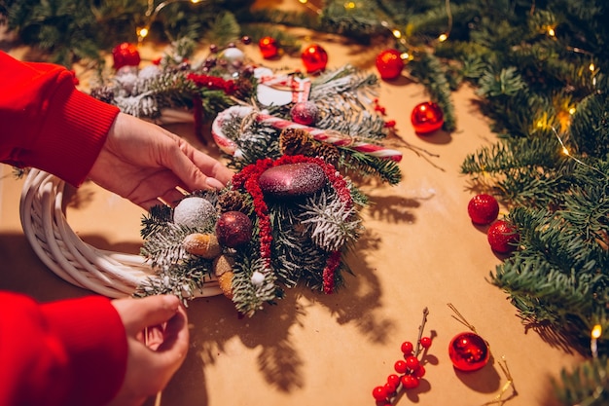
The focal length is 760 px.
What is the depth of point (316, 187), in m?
0.66
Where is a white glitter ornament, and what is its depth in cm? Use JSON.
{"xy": [195, 212], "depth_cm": 65.7}
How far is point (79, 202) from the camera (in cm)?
74.5
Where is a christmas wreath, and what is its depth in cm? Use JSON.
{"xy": [269, 178], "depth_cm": 65.5}
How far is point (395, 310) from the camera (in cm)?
68.4
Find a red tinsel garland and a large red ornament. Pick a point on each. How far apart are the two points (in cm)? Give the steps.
Red tinsel garland: pixel (263, 209), depth ≈ 65.3 cm
Large red ornament: pixel (292, 180), depth ≈ 64.9 cm
Offset in the image plane ≈ 3.6 cm
Depth offset = 65.3 − 64.9 = 0.4 cm
Distance = √(offset in the image plane² + depth offset²) = √(3.6² + 0.4²) = 3.6 cm
